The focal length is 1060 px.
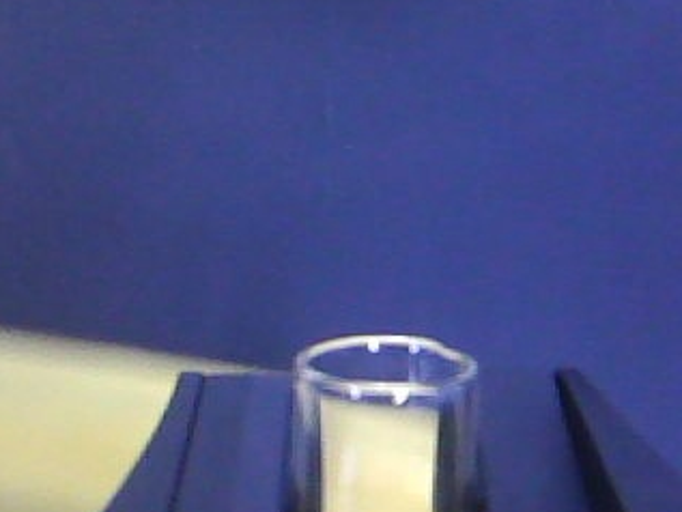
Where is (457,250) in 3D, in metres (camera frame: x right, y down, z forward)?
(0.032, -0.001, 0.294)

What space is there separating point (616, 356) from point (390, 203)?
7.4cm

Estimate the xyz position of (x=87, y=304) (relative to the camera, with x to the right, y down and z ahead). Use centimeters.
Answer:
(-6.4, 1.2, 27.5)

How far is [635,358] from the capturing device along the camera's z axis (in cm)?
28.7

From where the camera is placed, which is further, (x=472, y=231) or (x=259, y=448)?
(x=472, y=231)

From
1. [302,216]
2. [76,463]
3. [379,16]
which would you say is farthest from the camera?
[379,16]

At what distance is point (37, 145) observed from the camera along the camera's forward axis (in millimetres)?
292

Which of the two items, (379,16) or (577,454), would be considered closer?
(577,454)

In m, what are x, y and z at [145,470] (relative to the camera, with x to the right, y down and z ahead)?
(-0.017, 0.018, 0.095)

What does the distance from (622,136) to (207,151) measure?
0.406ft

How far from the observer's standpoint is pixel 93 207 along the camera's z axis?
0.286 m

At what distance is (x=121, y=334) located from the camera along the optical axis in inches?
10.72

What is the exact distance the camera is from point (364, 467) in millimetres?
104

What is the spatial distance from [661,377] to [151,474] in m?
0.218

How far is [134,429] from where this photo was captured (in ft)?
0.783

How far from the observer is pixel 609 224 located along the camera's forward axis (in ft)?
0.992

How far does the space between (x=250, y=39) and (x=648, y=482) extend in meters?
0.246

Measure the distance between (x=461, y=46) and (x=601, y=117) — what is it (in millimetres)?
48

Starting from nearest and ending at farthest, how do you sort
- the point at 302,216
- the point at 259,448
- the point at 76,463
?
1. the point at 259,448
2. the point at 76,463
3. the point at 302,216

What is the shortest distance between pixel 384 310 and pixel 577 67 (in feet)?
0.340

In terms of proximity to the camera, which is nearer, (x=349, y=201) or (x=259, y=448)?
(x=259, y=448)

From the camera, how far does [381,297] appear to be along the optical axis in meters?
0.285

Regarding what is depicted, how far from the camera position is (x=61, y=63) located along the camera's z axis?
303 mm
